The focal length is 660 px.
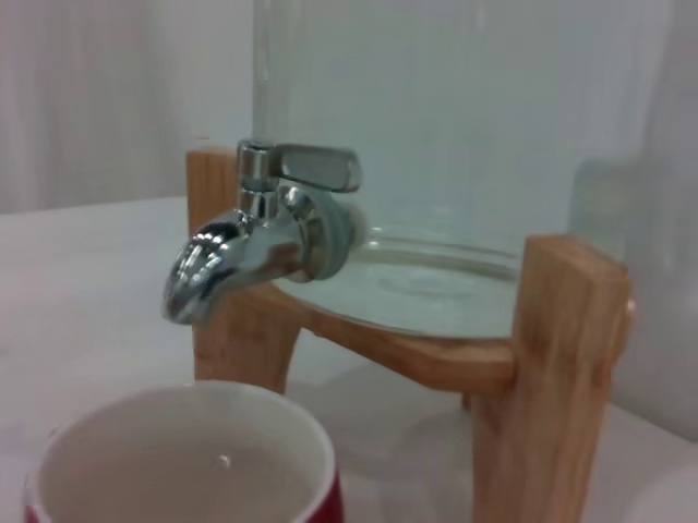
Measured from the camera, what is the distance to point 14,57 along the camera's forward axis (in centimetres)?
111.2

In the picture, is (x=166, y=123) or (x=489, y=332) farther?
(x=166, y=123)

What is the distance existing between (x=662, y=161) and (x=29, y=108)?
1.05 m

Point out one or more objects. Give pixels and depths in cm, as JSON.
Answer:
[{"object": "faucet", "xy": [267, 233], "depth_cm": 20.8}, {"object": "cup", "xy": [180, 470], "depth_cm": 21.4}]

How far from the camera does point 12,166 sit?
1.24m

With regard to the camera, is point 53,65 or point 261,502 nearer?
point 261,502

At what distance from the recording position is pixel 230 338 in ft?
1.03

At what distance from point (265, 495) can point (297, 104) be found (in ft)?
0.42

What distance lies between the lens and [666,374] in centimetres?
37.2

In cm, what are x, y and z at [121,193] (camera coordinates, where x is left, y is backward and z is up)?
(32.3, -91.4, 9.8)

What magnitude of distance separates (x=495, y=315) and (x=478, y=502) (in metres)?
0.08

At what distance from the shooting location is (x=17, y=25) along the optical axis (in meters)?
1.07

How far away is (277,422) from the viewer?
213 mm

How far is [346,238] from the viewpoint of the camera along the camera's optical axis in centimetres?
22.1

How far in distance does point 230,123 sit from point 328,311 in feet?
1.61

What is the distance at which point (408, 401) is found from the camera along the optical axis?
15.14 inches

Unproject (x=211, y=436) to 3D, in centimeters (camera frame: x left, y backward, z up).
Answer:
(4.8, -21.7, -5.6)

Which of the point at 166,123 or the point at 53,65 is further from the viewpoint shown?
the point at 53,65
